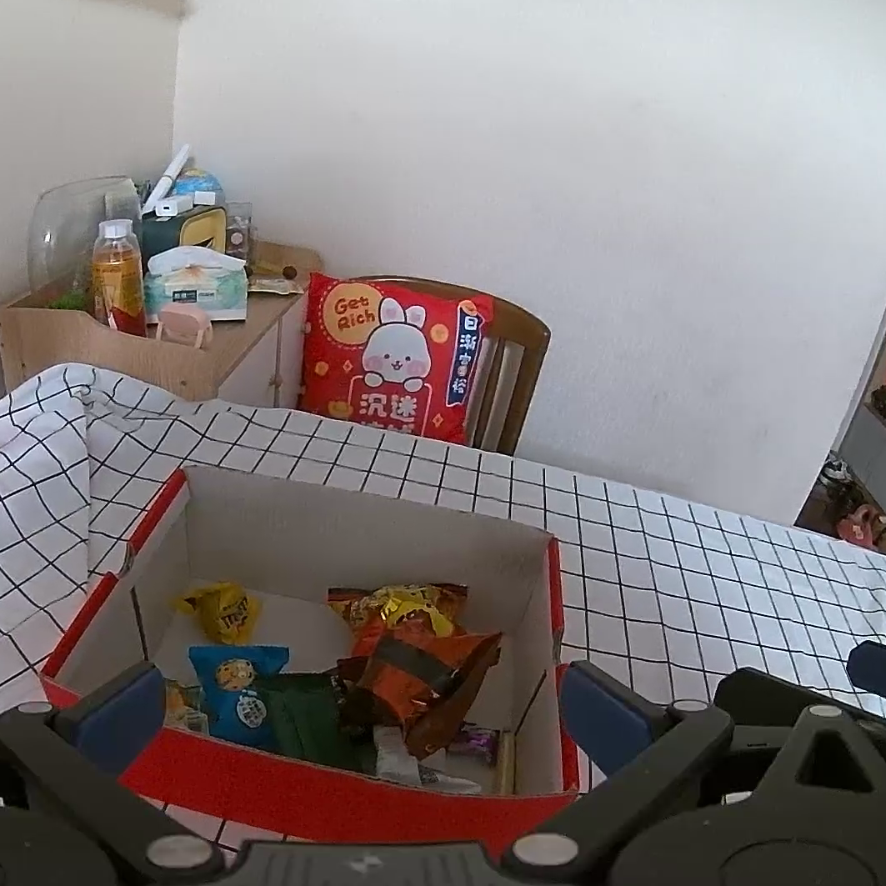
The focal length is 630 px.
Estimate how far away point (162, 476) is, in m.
0.61
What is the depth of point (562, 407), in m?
1.30
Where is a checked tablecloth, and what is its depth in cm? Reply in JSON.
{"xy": [703, 563], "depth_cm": 59.7}
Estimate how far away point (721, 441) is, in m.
1.27
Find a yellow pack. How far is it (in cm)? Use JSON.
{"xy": [224, 614], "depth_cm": 43.9}
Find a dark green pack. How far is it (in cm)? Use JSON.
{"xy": [303, 713], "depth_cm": 35.9}
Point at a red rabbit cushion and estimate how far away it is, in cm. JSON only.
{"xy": [394, 355], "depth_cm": 112.7}
